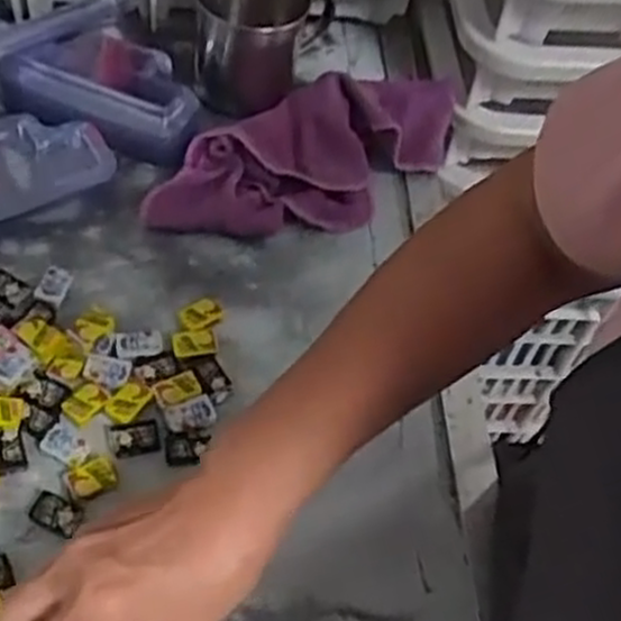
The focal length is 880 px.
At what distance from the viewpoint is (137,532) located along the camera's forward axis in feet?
1.231

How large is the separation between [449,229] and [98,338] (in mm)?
214

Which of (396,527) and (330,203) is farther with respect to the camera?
(330,203)

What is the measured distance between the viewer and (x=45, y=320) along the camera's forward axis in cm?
51.3

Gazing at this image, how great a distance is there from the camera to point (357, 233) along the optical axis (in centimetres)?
60.1

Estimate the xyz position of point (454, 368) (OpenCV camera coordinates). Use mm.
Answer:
(69, 28, 438)

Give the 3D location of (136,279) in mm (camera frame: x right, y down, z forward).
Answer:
(-112, -20, 554)

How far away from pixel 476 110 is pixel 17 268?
35.0cm

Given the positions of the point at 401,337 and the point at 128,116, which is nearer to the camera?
the point at 401,337

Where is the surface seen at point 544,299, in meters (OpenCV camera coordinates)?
(0.115, -0.006, 0.448)

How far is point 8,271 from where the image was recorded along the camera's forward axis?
0.538 meters

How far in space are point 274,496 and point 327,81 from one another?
1.099ft

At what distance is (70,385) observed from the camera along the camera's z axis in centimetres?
49.7

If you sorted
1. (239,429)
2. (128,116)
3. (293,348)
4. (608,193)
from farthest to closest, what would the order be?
(128,116)
(293,348)
(239,429)
(608,193)

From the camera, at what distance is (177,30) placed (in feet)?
2.353

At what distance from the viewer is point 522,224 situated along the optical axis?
43.1 centimetres

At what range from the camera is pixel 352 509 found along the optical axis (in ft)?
1.583

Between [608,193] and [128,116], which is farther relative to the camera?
[128,116]

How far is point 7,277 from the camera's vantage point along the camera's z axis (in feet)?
1.750

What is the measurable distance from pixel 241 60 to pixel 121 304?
201 mm

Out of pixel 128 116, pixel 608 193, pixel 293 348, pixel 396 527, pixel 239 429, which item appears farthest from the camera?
pixel 128 116

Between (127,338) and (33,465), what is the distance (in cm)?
9.4

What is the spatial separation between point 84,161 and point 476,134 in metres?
0.290
